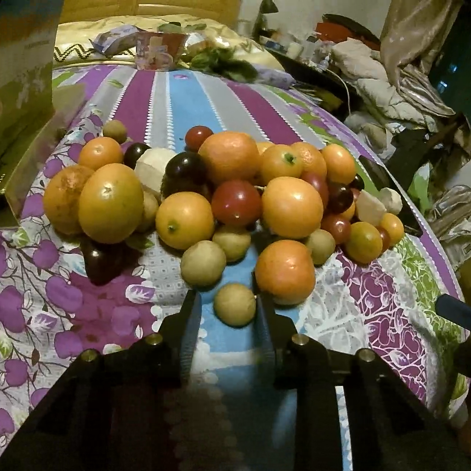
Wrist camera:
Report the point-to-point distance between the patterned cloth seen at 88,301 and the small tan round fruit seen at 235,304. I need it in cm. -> 7.8 cm
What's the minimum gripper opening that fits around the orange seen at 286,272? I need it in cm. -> 3.3 cm
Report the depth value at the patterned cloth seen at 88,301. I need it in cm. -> 9.6 cm
